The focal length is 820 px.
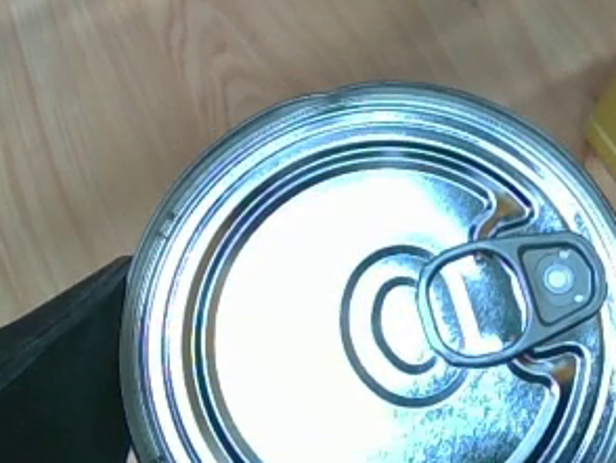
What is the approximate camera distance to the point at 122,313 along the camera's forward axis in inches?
5.16

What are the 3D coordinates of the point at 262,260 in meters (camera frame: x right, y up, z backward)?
(-0.006, -0.004, -0.123)

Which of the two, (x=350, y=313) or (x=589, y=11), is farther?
(x=589, y=11)

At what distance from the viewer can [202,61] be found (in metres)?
0.268

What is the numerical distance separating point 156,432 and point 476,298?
0.049m

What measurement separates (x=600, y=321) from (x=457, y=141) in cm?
3.4

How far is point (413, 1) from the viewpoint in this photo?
0.266 meters

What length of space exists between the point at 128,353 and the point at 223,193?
26 mm

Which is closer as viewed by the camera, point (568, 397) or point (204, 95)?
point (568, 397)

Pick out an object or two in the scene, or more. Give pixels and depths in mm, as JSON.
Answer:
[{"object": "silver-topped can", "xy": [386, 350], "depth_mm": 119}]

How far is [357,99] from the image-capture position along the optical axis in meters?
0.124

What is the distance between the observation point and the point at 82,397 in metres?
0.120

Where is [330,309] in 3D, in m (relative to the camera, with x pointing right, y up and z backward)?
(0.003, -0.011, -0.121)

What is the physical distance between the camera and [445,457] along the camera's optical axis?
11.6 cm

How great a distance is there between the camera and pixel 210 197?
124 millimetres

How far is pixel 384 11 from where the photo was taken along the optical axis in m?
0.266

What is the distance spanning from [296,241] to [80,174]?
156 mm
